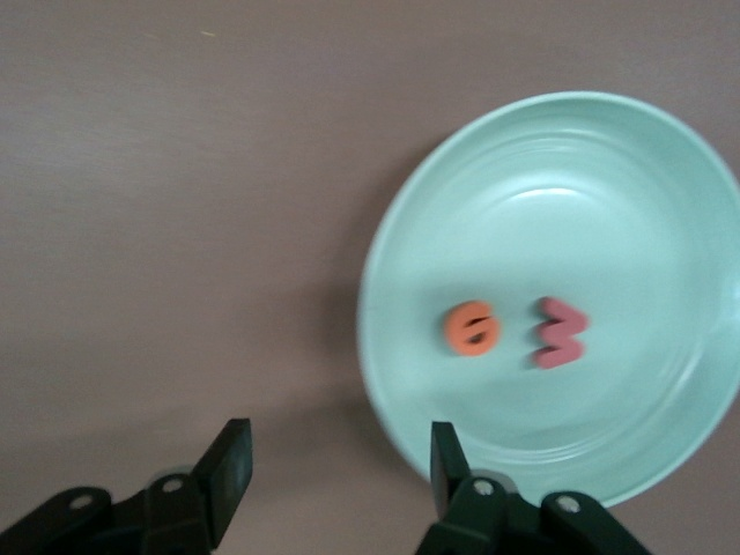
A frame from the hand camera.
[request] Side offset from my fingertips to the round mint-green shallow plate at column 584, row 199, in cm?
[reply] right by 11.7 cm
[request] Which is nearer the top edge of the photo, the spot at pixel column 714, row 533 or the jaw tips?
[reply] the jaw tips
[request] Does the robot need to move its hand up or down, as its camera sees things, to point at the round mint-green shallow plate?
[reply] up
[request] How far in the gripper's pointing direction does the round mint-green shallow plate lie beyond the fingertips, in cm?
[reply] 6.9 cm
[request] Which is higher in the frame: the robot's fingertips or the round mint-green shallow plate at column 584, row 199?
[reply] the round mint-green shallow plate at column 584, row 199
